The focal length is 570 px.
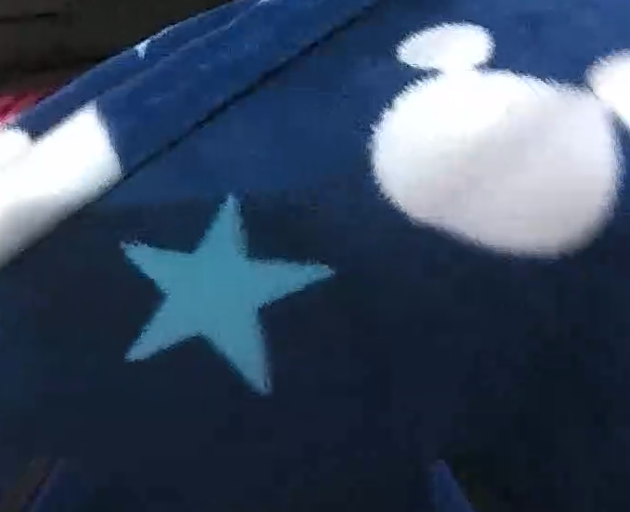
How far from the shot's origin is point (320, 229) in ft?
0.494

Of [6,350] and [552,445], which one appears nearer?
[552,445]

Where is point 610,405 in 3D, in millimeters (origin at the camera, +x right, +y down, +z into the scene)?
(69, 32, 117)

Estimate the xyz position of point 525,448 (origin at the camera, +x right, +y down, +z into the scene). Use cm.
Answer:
(4.8, 4.1, 11.7)

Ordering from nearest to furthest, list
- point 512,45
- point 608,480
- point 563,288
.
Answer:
point 608,480 < point 563,288 < point 512,45

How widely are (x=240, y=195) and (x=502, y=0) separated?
0.377ft

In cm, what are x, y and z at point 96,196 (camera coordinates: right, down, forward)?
(-6.8, -2.0, 17.0)

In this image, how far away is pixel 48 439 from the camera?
0.135 metres

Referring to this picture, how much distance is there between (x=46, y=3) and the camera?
0.216m

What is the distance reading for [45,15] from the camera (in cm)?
21.6

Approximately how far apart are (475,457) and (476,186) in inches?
2.71

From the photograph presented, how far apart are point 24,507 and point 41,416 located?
57mm

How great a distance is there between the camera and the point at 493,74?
0.160 metres

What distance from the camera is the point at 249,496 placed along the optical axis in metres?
0.123

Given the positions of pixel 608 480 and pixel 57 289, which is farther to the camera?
pixel 57 289

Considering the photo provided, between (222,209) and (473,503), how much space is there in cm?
10.3

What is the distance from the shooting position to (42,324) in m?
0.152

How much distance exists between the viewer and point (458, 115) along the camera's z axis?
0.154 m

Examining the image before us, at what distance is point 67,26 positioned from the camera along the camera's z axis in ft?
0.709

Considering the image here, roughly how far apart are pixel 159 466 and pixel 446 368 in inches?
2.87

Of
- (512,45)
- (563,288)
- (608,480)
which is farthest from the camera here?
(512,45)

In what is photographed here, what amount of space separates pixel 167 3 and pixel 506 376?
18.8 cm

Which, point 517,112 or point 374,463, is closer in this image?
point 374,463
